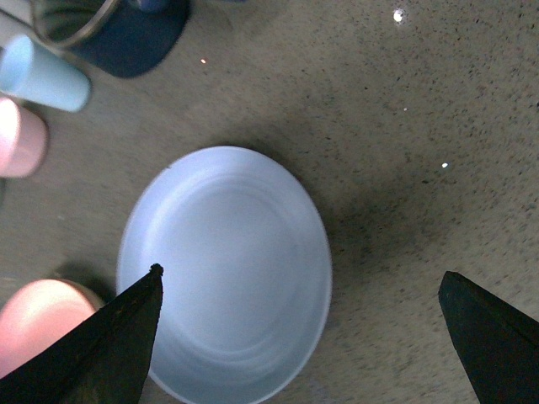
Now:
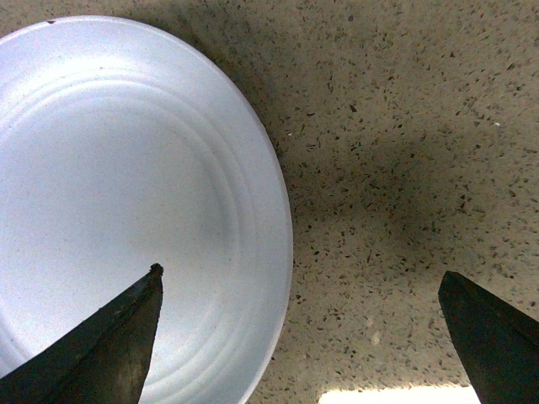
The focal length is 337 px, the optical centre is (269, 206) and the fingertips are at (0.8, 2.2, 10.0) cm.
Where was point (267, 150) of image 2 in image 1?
[294, 180]
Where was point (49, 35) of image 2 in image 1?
[169, 175]
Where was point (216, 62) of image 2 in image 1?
[252, 150]
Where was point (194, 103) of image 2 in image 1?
[249, 174]
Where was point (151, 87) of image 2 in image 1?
[224, 176]
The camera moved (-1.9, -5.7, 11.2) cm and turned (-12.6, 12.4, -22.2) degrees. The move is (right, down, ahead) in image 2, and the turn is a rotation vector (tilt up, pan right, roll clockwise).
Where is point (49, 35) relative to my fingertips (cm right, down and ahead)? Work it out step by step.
Match in image 1: (169, 175)
Lens distortion: small
Without the rotation = (169, 175) rotated by (12.6, -12.4, 22.2) degrees = (114, 35)
Parallax in x = 114 - 49 = 65 px
Pixels from centre = 114 - 269 = -155 px
Depth = (focal length · move right - pixels from centre · move ahead) / parallax = (337 · (-1.9) - (-155) · 11.2) / 65 = (-640.3 - (-1736)) / 65 = 1095.7 / 65 = 16.9 cm
Right of the camera ≈ -11.2 cm
Down from the camera ≈ -8.7 cm
From the fingertips = (right, down, depth) - fingertips = (-11.2, -8.7, 16.9) - (0.8, 2.2, 10.0) = (-12.0, -10.9, 6.9) cm
Would the fingertips close on that exact spot? no
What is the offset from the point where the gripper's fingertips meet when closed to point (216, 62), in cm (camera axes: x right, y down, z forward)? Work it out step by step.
Match in image 1: (252, 150)
Lens distortion: small, but the point shifts too little to triangulate reliably
Depth ≈ 17.5 cm
Right of the camera = (x - centre x) · depth / focal length = (216 - 269) · 17.5 / 337 = -2.8 cm
Down from the camera = (y - centre y) · depth / focal length = (62 - 206) · 17.5 / 337 = -7.5 cm
From the fingertips = (right, down, depth) - fingertips = (-2.8, -7.5, 17.5) - (0.8, 2.2, 10.0) = (-3.6, -9.7, 7.5) cm
Would the fingertips close on that exact spot? no
